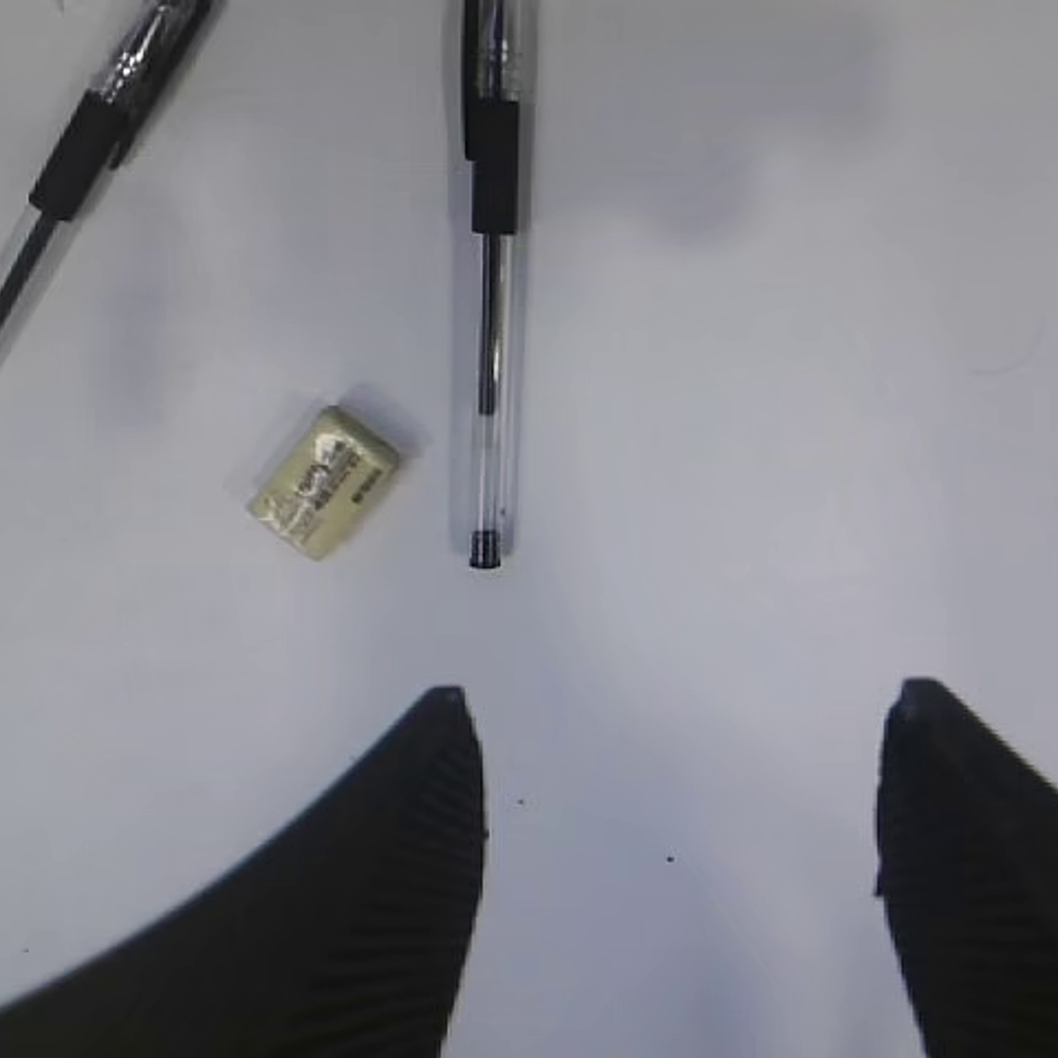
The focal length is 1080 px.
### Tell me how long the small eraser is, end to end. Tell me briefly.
Approximately 0.034m.

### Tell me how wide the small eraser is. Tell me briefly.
It measures about 0.022m.

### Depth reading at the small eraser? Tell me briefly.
Roughly 0.263m.

